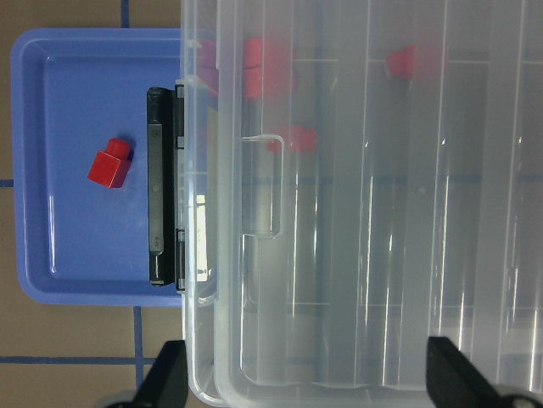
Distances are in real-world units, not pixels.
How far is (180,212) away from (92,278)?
0.248 meters

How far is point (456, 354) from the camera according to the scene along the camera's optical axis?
12.6cm

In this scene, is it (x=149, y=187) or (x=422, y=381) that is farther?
(x=149, y=187)

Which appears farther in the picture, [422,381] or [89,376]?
[89,376]

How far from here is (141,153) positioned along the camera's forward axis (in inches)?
19.43

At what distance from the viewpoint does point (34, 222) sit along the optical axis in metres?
0.488

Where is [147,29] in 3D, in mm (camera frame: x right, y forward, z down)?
(-148, 459, -205)

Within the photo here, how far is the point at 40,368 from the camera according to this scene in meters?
0.522

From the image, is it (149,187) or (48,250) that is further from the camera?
(48,250)

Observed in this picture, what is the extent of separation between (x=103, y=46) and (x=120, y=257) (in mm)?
259

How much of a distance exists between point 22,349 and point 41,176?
0.765 ft

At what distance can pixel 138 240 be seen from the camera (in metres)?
0.502

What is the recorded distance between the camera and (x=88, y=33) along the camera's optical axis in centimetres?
46.1

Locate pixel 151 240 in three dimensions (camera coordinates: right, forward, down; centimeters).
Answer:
(-10.9, 35.0, 3.1)

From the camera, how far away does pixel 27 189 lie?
480 millimetres

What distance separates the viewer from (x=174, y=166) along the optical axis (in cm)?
34.1

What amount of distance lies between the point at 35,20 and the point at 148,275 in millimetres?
346

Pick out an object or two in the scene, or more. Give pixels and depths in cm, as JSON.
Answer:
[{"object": "small red plastic block", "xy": [111, 164], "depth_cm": 46.5}]
